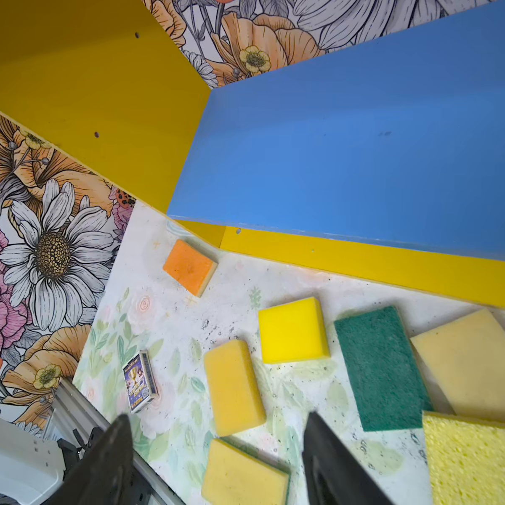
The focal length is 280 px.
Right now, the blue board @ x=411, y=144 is 260 mm from the gripper tips.
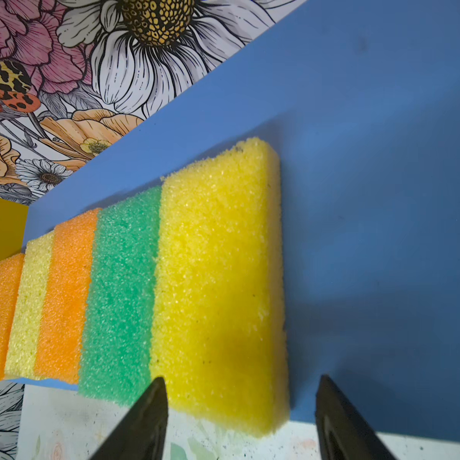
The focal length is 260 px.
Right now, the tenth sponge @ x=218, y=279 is 43 mm from the gripper tips.
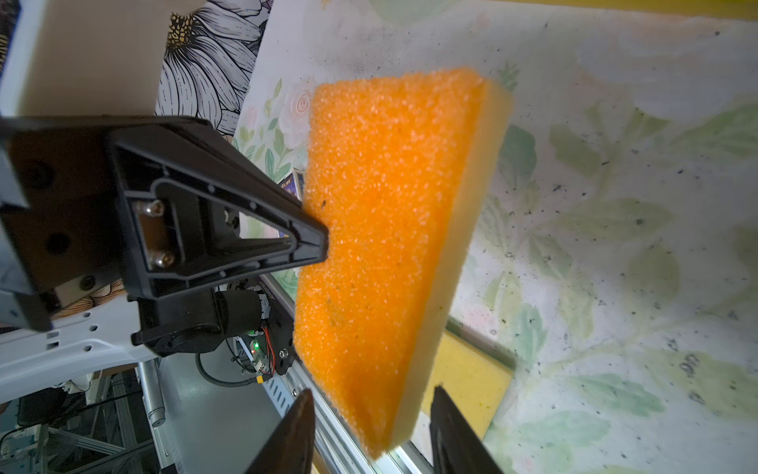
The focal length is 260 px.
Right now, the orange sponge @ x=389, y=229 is 58 mm from the gripper tips.
